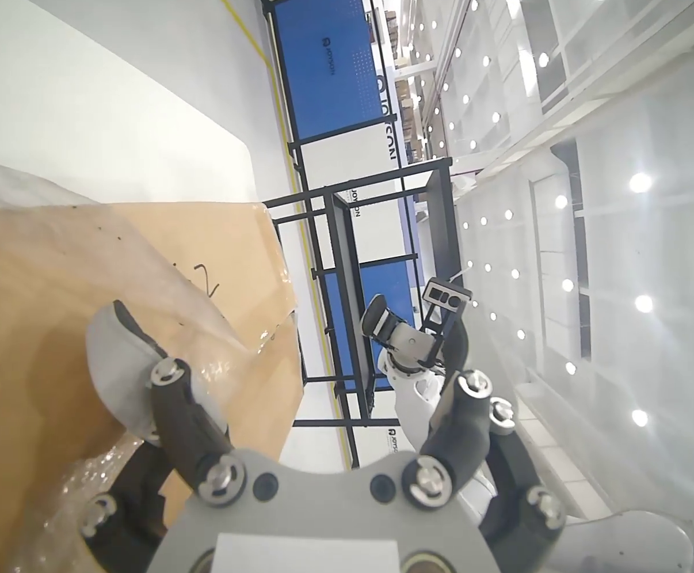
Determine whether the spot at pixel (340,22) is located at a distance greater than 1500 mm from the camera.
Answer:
yes
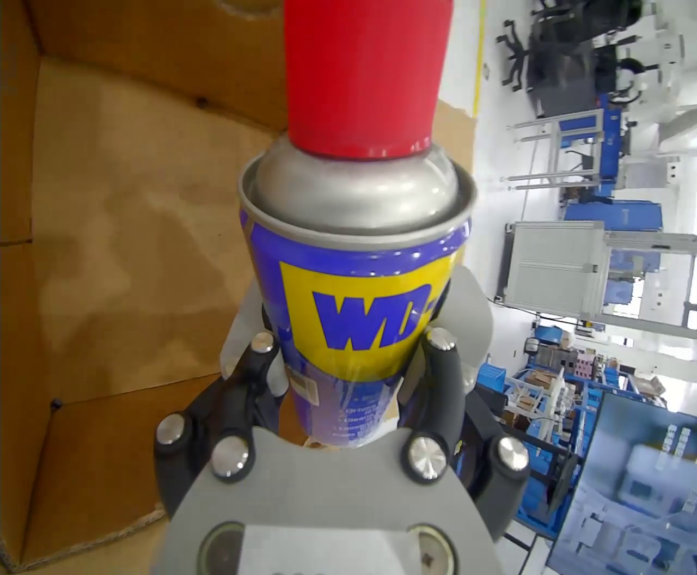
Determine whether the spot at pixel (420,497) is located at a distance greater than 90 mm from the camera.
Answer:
no
